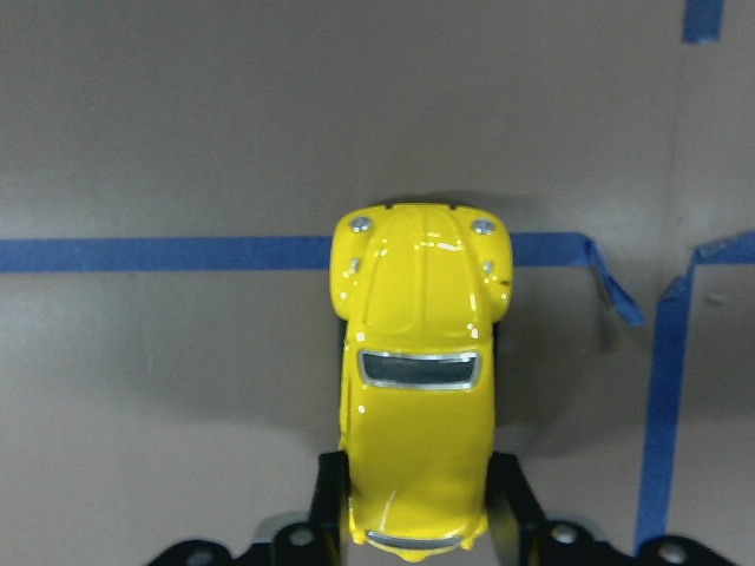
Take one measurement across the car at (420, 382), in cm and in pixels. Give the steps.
Actual size: about 3.8 cm
Endpoints: (342, 382), (493, 382)
Apparent size = 493 - 342 = 151 px
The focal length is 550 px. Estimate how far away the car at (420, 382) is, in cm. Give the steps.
Distance from the camera = focal length * actual size / apparent size = 550 * 3.8 / 151 = 13.8 cm
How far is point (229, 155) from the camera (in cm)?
15.6
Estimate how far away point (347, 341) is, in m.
0.141
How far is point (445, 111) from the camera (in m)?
0.153
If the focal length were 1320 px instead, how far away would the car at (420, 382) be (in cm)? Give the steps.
Distance from the camera = focal length * actual size / apparent size = 1320 * 3.8 / 151 = 33.2 cm
